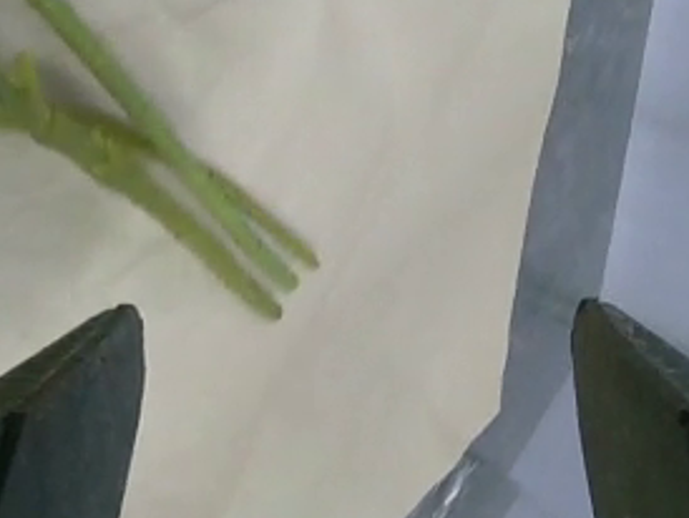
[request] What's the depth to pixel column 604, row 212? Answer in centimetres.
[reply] 70.2 cm
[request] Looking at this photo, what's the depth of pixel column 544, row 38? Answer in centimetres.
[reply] 39.0 cm
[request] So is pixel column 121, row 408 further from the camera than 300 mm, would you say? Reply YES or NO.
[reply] NO
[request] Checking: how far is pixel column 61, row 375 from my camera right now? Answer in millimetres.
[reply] 117 mm
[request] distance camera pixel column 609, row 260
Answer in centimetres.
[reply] 85.4 cm
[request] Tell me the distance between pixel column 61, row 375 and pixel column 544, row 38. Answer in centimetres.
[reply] 31.2 cm
